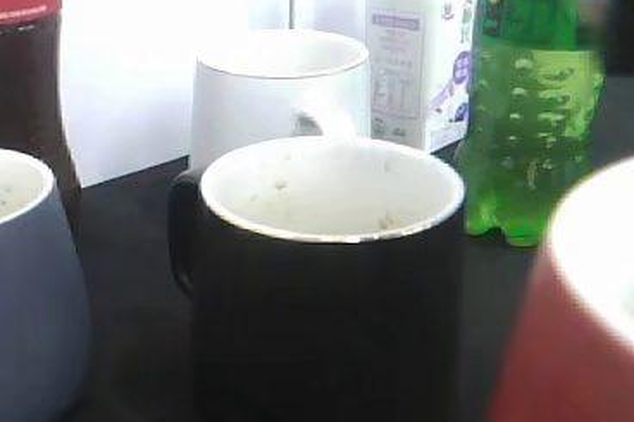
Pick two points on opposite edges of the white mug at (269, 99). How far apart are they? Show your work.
Actual size ≈ 8.0 cm
Endpoints: (193, 99), (369, 99)
Apparent size = 369 − 193 = 176 px
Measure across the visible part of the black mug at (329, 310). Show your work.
Actual size ≈ 8.0 cm
Endpoints: (193, 310), (459, 310)
Apparent size = 459 − 193 = 266 px
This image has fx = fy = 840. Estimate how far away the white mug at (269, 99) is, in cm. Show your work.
Distance = focal length × actual size / apparent size = 840 × 8.0 / 176 = 38.2 cm
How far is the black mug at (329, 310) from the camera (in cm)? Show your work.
Distance = focal length × actual size / apparent size = 840 × 8.0 / 266 = 25.3 cm
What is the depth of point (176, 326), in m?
0.341
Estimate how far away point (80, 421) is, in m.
0.289
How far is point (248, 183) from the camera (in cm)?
28.7
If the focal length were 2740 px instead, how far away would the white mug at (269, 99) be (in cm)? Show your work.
Distance = focal length × actual size / apparent size = 2740 × 8.0 / 176 = 124.5 cm
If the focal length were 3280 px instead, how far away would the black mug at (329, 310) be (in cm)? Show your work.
Distance = focal length × actual size / apparent size = 3280 × 8.0 / 266 = 98.6 cm
